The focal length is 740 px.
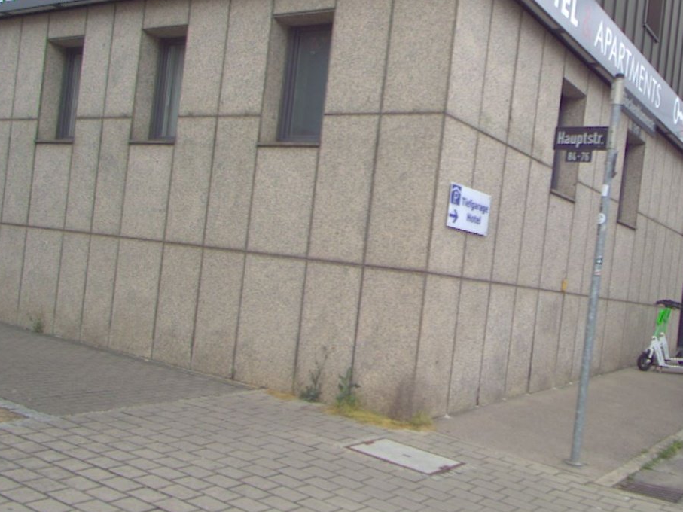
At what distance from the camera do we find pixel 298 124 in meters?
8.44

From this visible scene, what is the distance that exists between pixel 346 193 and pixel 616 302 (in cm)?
565

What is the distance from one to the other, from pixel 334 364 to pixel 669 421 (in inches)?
162

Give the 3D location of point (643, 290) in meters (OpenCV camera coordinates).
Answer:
(5.15, 0.56, 12.12)

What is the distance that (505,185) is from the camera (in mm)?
7756

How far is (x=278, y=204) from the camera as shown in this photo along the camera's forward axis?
7.94 meters

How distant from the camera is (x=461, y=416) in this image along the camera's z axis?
723cm

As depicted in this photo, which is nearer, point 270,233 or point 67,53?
point 270,233

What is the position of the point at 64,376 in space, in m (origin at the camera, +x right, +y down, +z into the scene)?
(-2.69, 1.15, 7.71)

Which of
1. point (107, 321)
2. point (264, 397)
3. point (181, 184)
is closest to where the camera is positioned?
point (264, 397)

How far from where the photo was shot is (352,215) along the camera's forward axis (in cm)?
735

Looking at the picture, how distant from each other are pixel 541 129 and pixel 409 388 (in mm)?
3459

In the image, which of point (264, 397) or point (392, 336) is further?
point (264, 397)

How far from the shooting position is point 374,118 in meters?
7.26

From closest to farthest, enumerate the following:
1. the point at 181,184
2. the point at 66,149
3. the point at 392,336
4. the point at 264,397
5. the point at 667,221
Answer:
1. the point at 392,336
2. the point at 264,397
3. the point at 181,184
4. the point at 66,149
5. the point at 667,221

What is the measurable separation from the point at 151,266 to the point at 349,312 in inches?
119

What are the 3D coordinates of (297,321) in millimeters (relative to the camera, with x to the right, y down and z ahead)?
(-421, 647, 7665)

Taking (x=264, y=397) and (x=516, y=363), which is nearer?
(x=264, y=397)

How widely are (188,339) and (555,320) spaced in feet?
14.6

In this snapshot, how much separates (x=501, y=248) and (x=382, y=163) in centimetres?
168

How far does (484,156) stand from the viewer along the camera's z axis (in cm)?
741

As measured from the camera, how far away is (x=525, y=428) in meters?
7.05

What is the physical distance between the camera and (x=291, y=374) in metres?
7.66
